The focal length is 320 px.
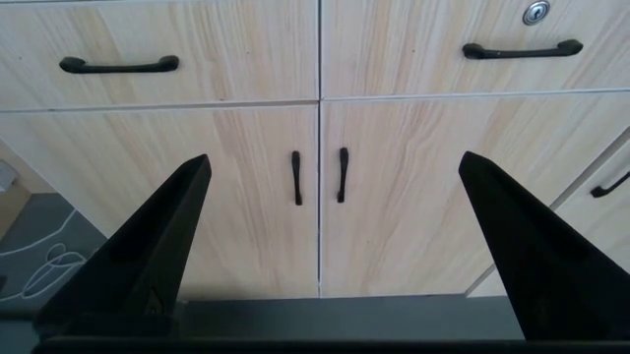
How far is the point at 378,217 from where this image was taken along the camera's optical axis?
26.33 inches

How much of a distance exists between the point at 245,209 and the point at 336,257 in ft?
1.002

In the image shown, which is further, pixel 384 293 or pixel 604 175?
pixel 384 293

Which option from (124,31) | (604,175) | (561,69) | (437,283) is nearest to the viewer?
(124,31)

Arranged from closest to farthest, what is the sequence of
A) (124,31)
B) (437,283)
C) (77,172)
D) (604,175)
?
(124,31) → (77,172) → (604,175) → (437,283)

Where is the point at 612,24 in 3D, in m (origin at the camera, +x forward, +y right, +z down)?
(0.370, 0.334, -0.169)

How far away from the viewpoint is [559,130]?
20.17 inches

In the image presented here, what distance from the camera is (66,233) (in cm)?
128.7

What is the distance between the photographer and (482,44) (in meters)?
0.376

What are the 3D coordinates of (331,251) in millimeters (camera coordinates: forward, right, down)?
(786, 36, 187)

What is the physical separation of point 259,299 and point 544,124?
3.112 ft

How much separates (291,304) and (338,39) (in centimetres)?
93.4

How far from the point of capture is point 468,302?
105.4 centimetres

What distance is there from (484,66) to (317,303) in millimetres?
901

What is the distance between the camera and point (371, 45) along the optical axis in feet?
1.194

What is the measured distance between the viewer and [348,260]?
32.95 inches

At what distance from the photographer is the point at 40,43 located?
1.096 ft

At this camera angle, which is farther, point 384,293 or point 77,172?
point 384,293

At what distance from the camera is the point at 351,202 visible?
613 millimetres

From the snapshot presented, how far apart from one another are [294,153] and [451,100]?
23.0 centimetres

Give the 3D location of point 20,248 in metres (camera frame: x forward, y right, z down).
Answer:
(1.262, -1.162, 0.294)

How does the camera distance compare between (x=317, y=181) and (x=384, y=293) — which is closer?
(x=317, y=181)

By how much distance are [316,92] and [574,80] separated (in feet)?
1.118
